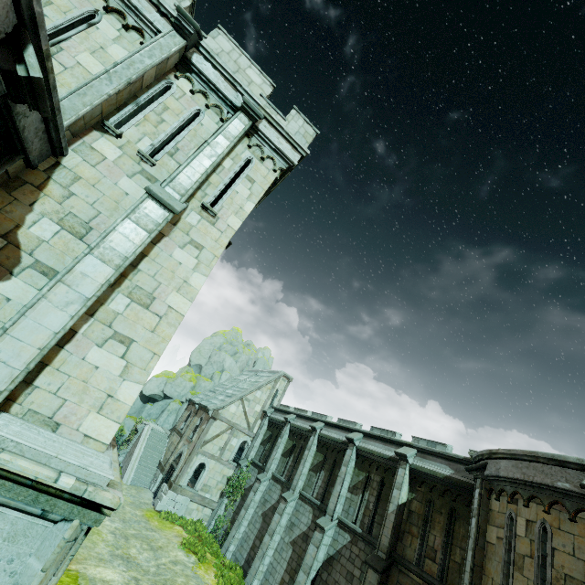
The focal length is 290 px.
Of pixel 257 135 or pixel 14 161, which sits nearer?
pixel 14 161

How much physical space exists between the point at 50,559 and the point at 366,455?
49.3ft

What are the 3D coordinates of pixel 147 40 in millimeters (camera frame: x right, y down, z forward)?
(-4036, -7015, 8148)

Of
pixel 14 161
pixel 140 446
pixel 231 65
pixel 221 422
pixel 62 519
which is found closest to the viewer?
pixel 62 519

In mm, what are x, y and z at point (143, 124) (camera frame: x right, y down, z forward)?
(-3906, -4411, 7691)

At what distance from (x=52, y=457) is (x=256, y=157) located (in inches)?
350

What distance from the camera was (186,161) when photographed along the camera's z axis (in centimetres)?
773

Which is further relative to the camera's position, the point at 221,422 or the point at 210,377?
the point at 210,377

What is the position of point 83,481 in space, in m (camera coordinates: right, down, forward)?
(-3.63, 3.28, 5.09)

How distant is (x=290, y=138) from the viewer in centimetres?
989

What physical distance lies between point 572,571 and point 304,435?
1603 cm

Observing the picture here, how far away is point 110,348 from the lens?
239 inches

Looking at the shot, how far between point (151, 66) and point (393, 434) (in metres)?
22.6

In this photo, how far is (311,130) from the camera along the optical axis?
1065 cm

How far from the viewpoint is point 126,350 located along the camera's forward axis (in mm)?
6234

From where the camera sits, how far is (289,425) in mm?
23062

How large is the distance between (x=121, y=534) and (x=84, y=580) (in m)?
5.99

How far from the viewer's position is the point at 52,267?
232 inches

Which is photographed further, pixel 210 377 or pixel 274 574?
pixel 210 377

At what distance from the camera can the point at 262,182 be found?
368 inches

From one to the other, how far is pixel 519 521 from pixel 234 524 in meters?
18.3

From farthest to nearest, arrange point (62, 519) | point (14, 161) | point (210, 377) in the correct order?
point (210, 377), point (14, 161), point (62, 519)

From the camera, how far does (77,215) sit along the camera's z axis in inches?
251
